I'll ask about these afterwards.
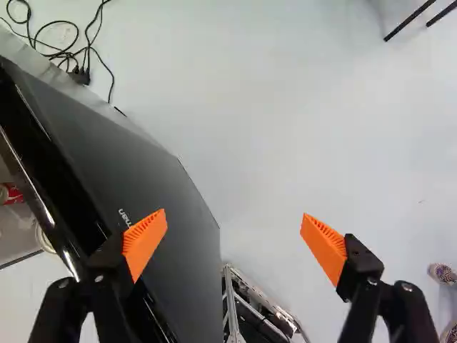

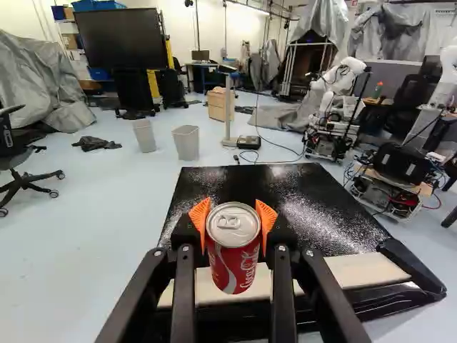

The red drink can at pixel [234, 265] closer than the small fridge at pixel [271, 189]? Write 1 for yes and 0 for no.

1

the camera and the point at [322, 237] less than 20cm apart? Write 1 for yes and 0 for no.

0

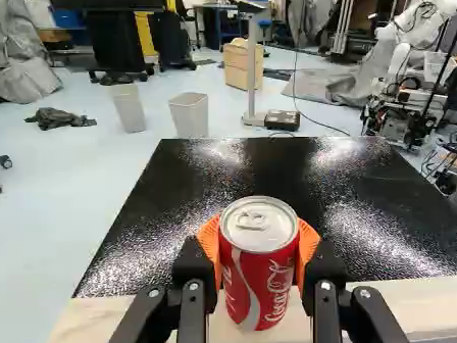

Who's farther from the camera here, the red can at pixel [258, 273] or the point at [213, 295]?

red can at pixel [258, 273]

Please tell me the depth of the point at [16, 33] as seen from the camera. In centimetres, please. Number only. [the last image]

344.8

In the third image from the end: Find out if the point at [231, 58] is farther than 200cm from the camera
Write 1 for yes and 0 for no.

0

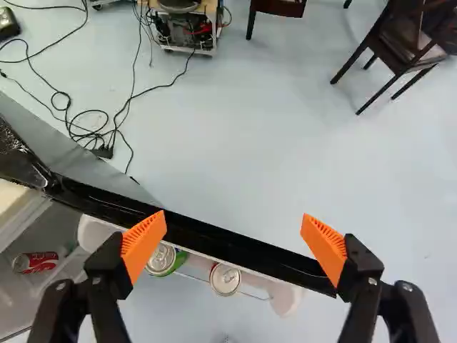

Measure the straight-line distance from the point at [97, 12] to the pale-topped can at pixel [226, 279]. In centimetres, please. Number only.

249.1

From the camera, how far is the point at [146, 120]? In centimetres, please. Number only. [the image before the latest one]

283.4

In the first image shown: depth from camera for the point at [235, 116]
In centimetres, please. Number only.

100.2

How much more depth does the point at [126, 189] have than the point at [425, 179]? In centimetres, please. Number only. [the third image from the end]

45.0

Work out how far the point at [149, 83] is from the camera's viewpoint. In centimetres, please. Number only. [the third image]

414.0

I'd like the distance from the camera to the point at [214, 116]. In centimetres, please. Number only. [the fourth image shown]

127.2

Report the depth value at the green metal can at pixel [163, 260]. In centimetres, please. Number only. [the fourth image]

27.2

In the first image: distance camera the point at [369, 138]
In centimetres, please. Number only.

109.2

